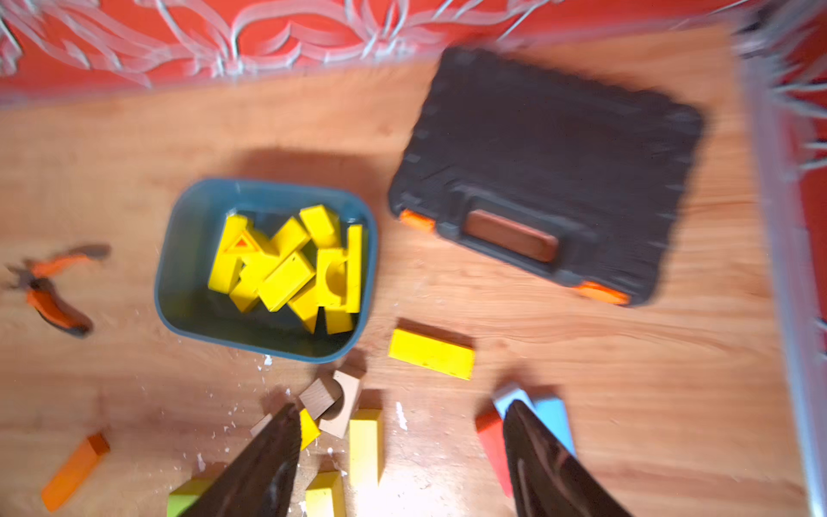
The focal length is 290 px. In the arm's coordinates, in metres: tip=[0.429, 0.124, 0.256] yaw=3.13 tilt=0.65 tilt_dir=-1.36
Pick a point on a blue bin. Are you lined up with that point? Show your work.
Blue bin: pixel (199, 313)
Going straight down, the gripper lands at: (441, 340)
Gap right in the picture ≈ -0.289 m
Gap up in the picture ≈ 0.024 m
Picture right, in the arm's axes = (cos(yaw), sin(yaw)) = (cos(3.13), sin(3.13)) = (-1.000, 0.012)
Picture up, in the arm's axes = (-sin(yaw), cos(yaw)) = (-0.012, -1.000)
Move = gap right · picture right + gap up · picture up = -0.289 · (-1.000, 0.012) + 0.024 · (-0.012, -1.000) = (0.289, -0.027) m
Goal = tip + move = (0.429, 0.124) + (0.289, -0.027) = (0.718, 0.097) m
Distance to move = √(0.289² + (-0.027)²) = 0.290 m
Lined up (within 0.02 m)? 0.290 ≥ 0.02, so no
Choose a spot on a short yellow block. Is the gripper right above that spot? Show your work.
Short yellow block: pixel (440, 356)
Going straight down, the gripper lands at: (441, 340)
Gap right in the picture ≈ -0.001 m
Gap up in the picture ≈ -0.016 m
Picture right, in the arm's axes = (cos(yaw), sin(yaw)) = (cos(3.13), sin(3.13)) = (-1.000, 0.012)
Picture up, in the arm's axes = (-sin(yaw), cos(yaw)) = (-0.012, -1.000)
Move = gap right · picture right + gap up · picture up = -0.001 · (-1.000, 0.012) + (-0.016) · (-0.012, -1.000) = (0.001, 0.016) m
Goal = tip + move = (0.429, 0.124) + (0.001, 0.016) = (0.430, 0.140) m
Distance to move = √(0.001² + 0.016²) = 0.016 m
Lined up (within 0.02 m)? 0.016 < 0.02, so yes
